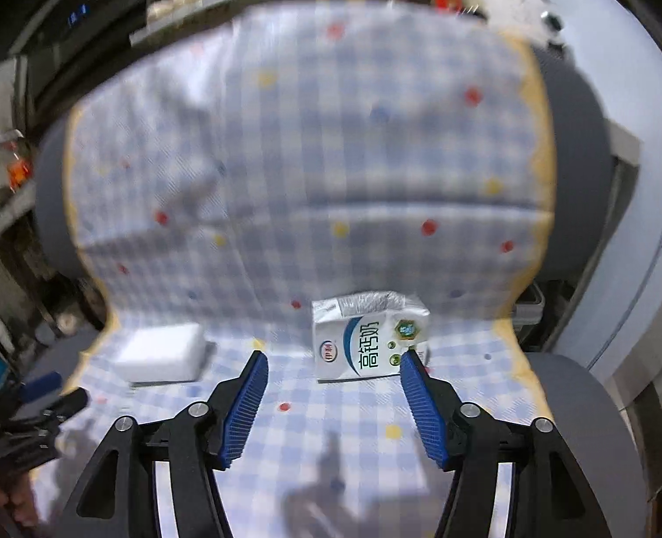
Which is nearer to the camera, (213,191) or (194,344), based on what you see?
(213,191)

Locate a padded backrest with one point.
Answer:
(580, 164)

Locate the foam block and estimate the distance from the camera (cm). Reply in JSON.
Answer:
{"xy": [162, 353], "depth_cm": 22.8}

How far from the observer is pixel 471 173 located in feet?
0.61

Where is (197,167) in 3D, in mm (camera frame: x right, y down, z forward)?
(-115, -90, 203)

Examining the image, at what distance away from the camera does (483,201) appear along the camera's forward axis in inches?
7.66

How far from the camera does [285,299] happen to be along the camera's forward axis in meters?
0.26

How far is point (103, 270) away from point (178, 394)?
0.22 metres

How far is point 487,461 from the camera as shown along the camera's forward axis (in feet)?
0.15

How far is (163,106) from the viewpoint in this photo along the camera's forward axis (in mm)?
193

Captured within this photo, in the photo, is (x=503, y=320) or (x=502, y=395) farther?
(x=503, y=320)

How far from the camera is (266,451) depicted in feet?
0.58

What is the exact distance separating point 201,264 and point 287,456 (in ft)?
0.65

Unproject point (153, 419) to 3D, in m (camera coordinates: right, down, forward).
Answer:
(-0.175, 0.142, 0.192)

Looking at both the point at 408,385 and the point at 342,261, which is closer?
the point at 408,385

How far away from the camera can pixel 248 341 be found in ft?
0.98

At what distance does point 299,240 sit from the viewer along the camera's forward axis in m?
0.22

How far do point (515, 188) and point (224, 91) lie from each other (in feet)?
0.84

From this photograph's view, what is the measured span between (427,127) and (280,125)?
4.40 inches

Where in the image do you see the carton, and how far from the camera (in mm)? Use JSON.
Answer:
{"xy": [369, 337], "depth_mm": 231}
